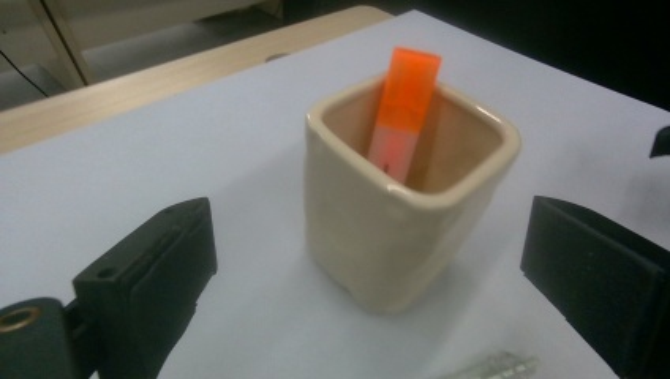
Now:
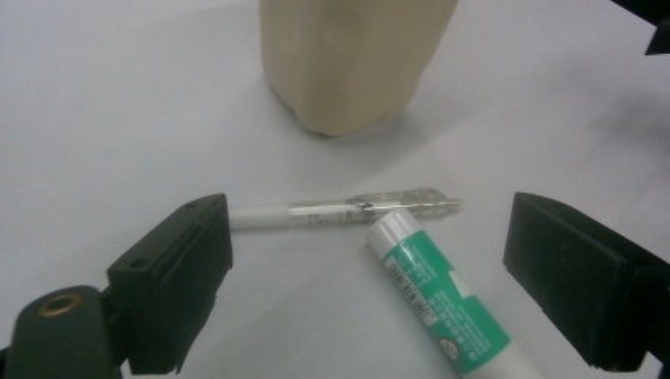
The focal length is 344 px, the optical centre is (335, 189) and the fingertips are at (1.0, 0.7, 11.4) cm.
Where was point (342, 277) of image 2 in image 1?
out of view
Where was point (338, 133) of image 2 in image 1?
[398, 308]
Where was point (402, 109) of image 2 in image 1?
[450, 260]
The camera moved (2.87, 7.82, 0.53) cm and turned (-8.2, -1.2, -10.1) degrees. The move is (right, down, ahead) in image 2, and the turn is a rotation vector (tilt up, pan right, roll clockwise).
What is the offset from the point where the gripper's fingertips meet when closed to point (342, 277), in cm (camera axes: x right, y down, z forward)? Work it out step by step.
Same point in image 1: out of view, so can't triangulate
Estimated depth ≈ 16.5 cm
Right of the camera = (x - centre x) · depth / focal length = (342 - 335) · 16.5 / 344 = 0.3 cm
Down from the camera = (y - centre y) · depth / focal length = (277 - 189) · 16.5 / 344 = 4.2 cm
Offset = (right, down, depth) - fingertips = (0.3, 4.2, 16.5) - (1.0, 0.7, 11.4) = (-0.7, 3.5, 5.1) cm
Between the fingers? no
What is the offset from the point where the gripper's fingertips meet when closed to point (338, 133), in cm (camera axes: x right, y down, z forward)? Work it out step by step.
Same point in image 1: (398, 308)
Lens distortion: small
Without the rotation = (398, 308) rotated by (8.2, 1.2, 10.1) degrees = (386, 265)
Shift in y = 265 - 133 = 132 px
Pixels from centre = 265 - 189 = 76 px
Depth = (focal length · move down - pixels from centre · move ahead) / shift = (344 · 7.82 - 76 · 0.53) / 132 = (2690.08 - 40.28) / 132 = 2649.8 / 132 = 20.1 cm
Right of the camera = (x - centre x) · depth / focal length = (338 - 335) · 20.1 / 344 = 0.2 cm
Down from the camera = (y - centre y) · depth / focal length = (133 - 189) · 20.1 / 344 = -3.3 cm
Offset = (right, down, depth) - fingertips = (0.2, -3.3, 20.1) - (1.0, 0.7, 11.4) = (-0.8, -4.0, 8.7) cm
Between the fingers? no
